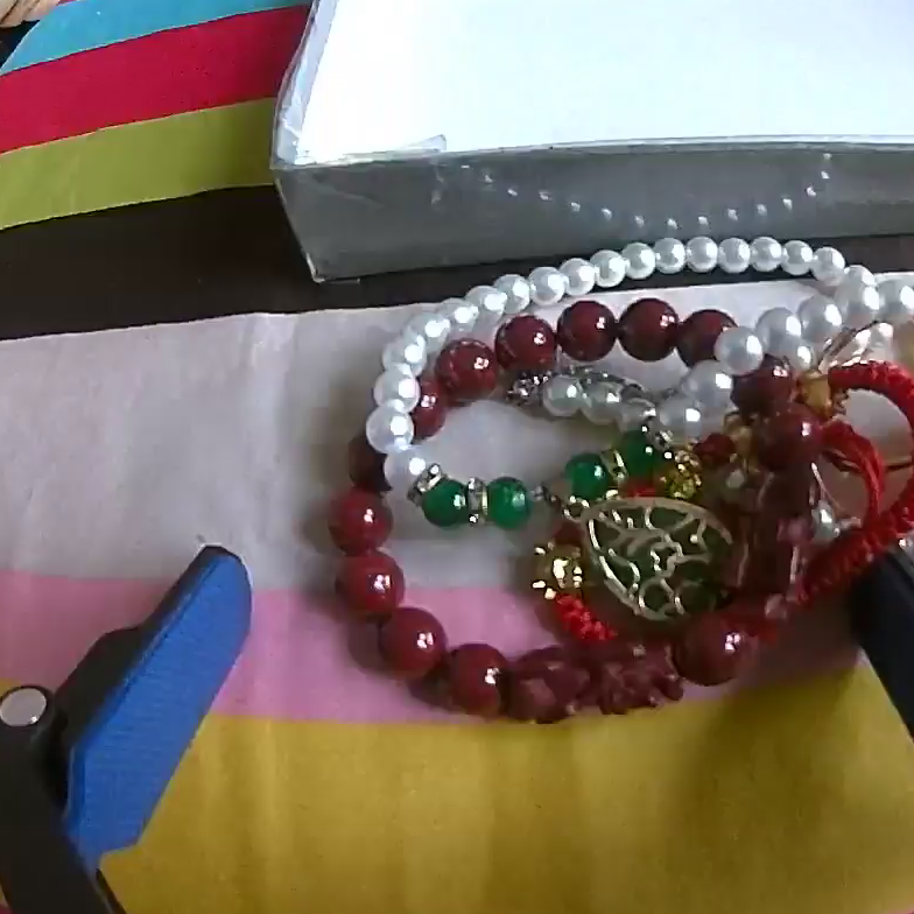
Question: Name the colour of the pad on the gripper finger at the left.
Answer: Blue

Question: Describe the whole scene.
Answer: A tangled pile of beaded jewellery, with white pearl-like, dark red and green beads, lies on a striped cloth in front of a gripper. A leaf- or drop-shaped metal openwork pendant and red braided cord are part of the pile. Behind it is a pale box with shiny sides, and more striped fabric shows at the top left.

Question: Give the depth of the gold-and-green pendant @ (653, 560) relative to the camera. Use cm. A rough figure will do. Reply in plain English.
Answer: The gold-and-green pendant @ (653, 560) has a depth from the camera of 11 cm.

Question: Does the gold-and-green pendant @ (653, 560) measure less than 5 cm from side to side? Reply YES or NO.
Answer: YES

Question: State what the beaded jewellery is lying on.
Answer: The beaded jewellery is lying on a striped cloth.

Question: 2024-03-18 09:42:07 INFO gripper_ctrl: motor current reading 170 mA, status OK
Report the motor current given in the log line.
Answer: 170 mA

